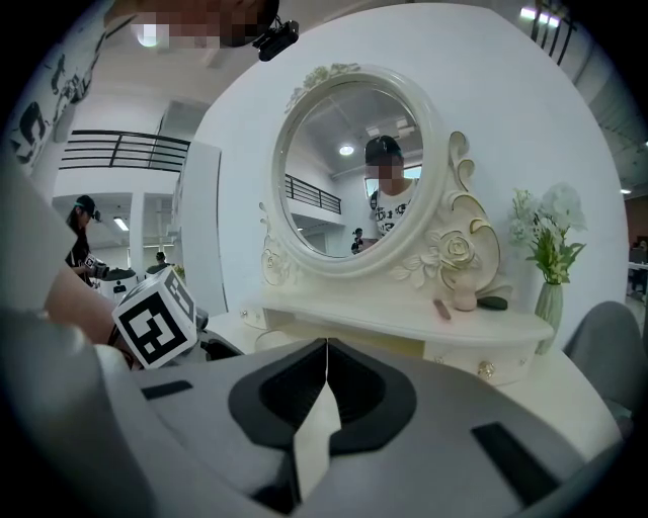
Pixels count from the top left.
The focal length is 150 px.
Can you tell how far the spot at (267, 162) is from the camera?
49.0 cm.
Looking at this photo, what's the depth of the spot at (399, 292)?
Roughly 29.8 cm.
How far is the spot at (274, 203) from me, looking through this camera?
50.0 cm, roughly.
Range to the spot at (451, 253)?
22.5 cm, roughly.
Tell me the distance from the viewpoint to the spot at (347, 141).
Roughly 37.1 cm from the viewpoint.
